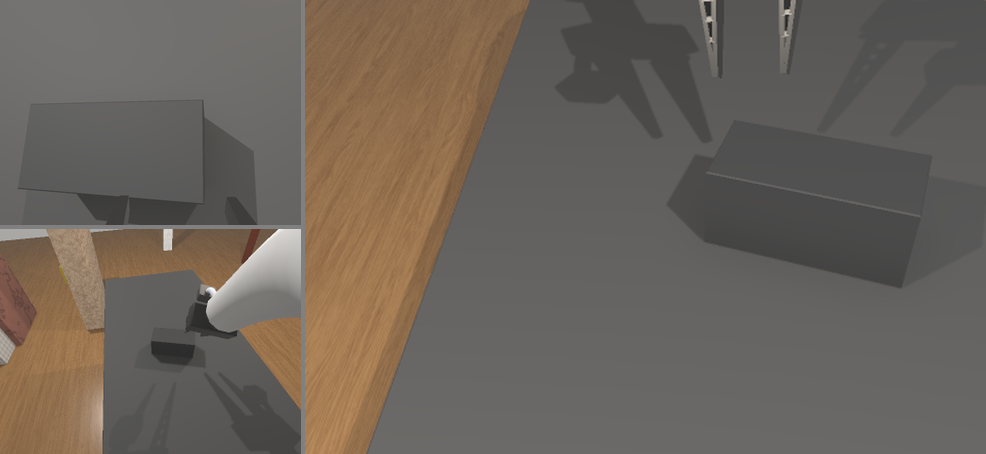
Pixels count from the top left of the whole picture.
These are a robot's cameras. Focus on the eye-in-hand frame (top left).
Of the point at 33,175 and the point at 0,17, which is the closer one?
the point at 33,175

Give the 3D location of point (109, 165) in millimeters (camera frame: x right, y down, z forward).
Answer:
(-29, 38, 160)

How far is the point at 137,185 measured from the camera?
152 millimetres

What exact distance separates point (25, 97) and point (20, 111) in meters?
0.018

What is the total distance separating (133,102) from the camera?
16.6 centimetres

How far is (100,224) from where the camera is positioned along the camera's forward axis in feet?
0.717

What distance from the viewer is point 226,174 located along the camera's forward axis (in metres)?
0.201

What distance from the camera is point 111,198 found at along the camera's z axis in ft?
0.726

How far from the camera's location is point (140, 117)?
162 millimetres

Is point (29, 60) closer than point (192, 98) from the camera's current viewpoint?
No

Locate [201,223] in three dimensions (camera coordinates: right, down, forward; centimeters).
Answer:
(4.5, 9.9, 19.7)

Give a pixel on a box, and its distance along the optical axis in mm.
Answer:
(117, 149), 161 mm

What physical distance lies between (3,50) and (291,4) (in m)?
0.342

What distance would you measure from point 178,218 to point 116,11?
0.235 meters

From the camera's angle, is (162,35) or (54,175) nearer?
(54,175)

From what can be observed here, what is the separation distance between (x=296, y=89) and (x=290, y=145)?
0.051 meters

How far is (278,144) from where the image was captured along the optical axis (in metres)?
0.196

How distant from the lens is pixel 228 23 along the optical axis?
9.04 inches
